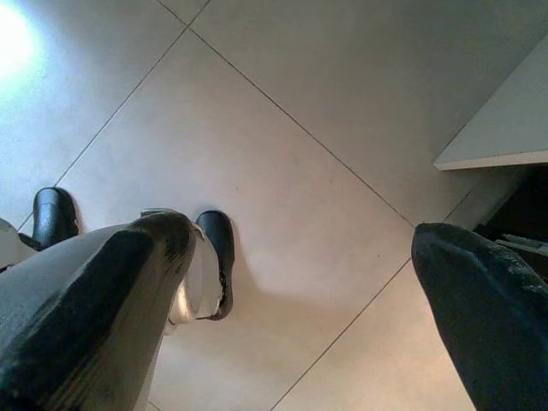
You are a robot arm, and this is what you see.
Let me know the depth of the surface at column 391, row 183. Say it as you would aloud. sixty-one centimetres
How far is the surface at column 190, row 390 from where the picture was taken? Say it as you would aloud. sixty-five centimetres
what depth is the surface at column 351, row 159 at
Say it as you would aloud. sixty-one centimetres
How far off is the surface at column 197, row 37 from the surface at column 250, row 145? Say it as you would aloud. twenty centimetres
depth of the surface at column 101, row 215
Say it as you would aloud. sixty-two centimetres
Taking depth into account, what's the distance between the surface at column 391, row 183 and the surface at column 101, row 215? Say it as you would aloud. fifty-two centimetres
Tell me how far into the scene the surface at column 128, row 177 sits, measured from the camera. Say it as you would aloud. sixty-one centimetres
